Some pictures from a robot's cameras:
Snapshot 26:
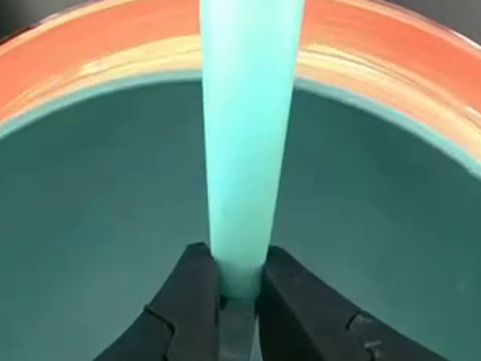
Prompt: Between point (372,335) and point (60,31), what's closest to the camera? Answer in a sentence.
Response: That's point (372,335).

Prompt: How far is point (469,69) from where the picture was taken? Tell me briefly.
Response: 17.0 cm from the camera.

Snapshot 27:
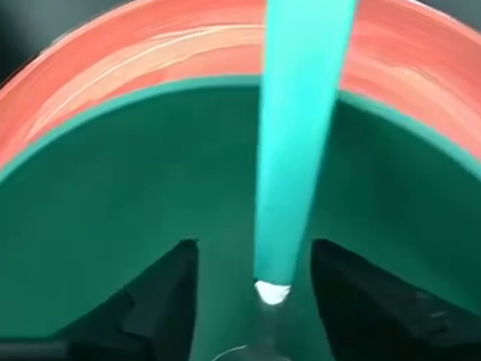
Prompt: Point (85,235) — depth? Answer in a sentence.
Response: It's 12.1 cm away.

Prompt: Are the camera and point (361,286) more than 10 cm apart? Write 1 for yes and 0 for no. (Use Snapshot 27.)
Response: 0

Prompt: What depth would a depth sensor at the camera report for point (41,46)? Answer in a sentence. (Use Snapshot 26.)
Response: It's about 17.7 cm away.

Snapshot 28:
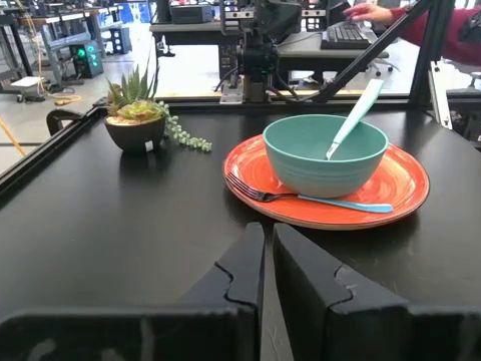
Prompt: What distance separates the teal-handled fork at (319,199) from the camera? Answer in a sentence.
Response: I'd say 40.4 cm.

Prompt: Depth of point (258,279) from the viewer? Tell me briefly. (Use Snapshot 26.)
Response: Roughly 9.5 cm.

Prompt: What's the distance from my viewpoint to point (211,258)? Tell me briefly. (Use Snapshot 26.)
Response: Estimated at 9.8 cm.

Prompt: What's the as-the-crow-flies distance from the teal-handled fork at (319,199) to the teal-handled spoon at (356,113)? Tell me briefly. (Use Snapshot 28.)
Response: 13.7 cm

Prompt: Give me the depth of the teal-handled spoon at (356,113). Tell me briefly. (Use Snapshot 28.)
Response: 44.5 cm.

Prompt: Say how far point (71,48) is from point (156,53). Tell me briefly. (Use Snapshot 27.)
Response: Approximately 3.9 cm.

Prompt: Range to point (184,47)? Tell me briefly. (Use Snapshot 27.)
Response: 17.3 cm, roughly.

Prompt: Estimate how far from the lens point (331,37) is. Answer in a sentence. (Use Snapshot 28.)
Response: That's 107.4 cm.

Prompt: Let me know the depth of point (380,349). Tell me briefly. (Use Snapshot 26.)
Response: Looks like 6.6 cm.

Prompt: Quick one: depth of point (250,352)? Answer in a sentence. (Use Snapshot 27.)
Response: I'd estimate 15.2 cm.

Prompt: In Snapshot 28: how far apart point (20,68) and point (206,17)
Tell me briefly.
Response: approx 458.2 cm

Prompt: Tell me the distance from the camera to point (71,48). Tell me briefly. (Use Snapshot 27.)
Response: Close to 17.2 cm.

